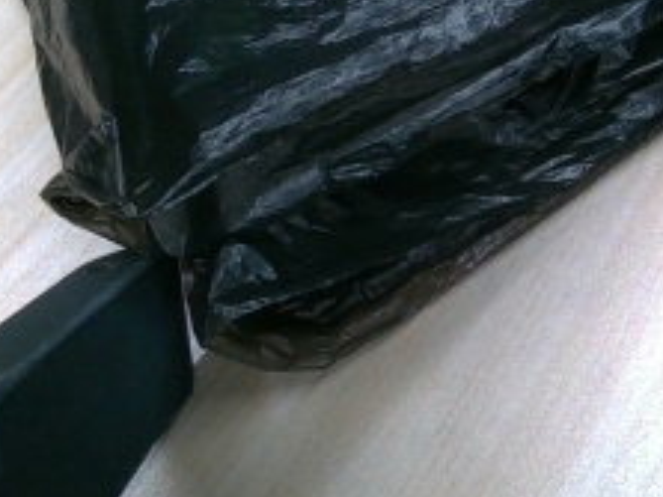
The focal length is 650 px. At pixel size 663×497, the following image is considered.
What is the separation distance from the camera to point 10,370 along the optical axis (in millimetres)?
60

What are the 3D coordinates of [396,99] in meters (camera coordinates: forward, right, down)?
(0.078, 0.008, -0.018)

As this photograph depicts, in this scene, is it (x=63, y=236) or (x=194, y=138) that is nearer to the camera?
(x=194, y=138)

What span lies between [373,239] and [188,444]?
4.2 centimetres

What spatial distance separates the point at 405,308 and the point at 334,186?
3.0 centimetres

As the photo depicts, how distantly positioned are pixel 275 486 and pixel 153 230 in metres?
0.04

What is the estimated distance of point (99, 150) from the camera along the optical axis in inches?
3.05

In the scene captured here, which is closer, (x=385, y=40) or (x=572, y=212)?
(x=385, y=40)

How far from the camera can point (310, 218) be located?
8.1 cm

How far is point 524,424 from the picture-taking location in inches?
3.63

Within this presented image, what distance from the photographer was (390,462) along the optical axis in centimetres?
9.3

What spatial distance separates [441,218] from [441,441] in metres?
0.03

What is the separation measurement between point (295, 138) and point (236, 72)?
0.01 m

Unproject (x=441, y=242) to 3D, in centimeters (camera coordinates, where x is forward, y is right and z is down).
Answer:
(8.6, 1.5, -0.1)

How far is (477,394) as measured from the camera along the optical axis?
0.10 meters

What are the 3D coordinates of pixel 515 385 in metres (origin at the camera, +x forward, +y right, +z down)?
(0.095, 0.028, 0.021)

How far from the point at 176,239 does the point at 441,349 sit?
0.04 metres

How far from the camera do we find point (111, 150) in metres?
0.07

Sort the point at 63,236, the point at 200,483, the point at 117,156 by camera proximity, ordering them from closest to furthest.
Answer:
the point at 117,156, the point at 200,483, the point at 63,236

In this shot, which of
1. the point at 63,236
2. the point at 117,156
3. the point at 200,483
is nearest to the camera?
the point at 117,156

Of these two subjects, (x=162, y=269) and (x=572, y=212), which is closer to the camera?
(x=162, y=269)

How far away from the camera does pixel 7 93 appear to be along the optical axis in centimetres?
13.2

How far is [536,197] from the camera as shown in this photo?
9.9cm
